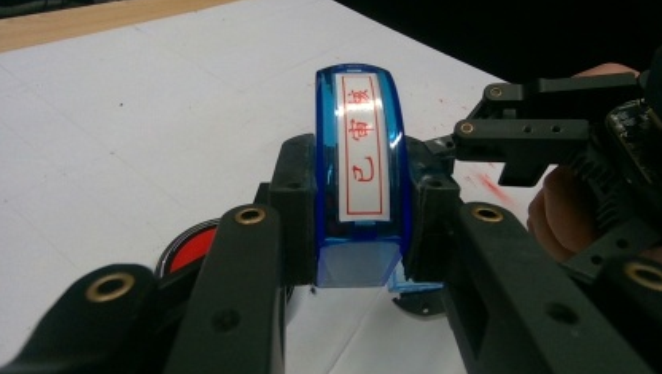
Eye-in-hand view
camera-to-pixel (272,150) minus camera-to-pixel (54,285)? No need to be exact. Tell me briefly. From the viewpoint, pixel (272,150) is farther than pixel (54,285) by approximately 4 inches.
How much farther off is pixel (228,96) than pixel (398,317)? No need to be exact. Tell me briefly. The extra depth of pixel (228,96) over pixel (398,317) is 4 inches.
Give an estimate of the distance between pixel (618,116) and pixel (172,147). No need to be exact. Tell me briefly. The segment joining pixel (618,116) and pixel (172,147) has a length of 10 inches.
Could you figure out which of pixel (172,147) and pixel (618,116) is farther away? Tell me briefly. Comparing pixel (618,116) and pixel (172,147), the more distant object is pixel (172,147).
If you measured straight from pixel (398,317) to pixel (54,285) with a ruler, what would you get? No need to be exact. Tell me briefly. The distance separating pixel (398,317) and pixel (54,285) is roughly 7 inches.
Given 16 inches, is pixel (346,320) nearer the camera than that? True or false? true
